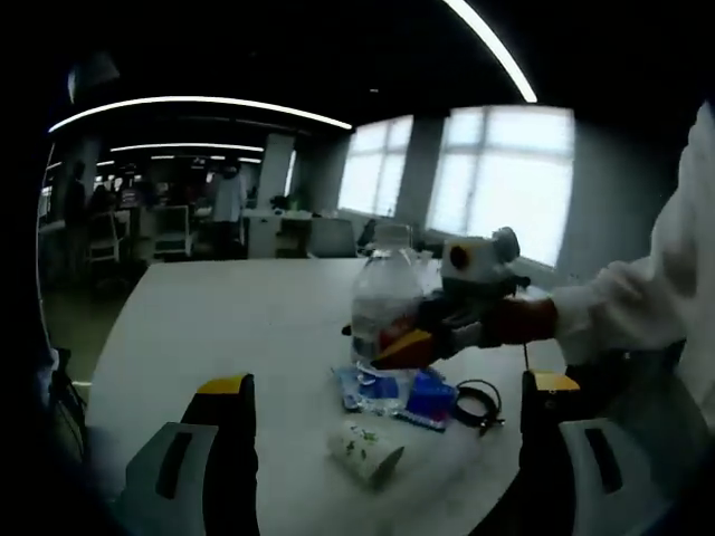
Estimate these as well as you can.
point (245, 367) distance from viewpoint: 14.8 inches
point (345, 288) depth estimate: 35.2 inches
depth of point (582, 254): 66.4 inches
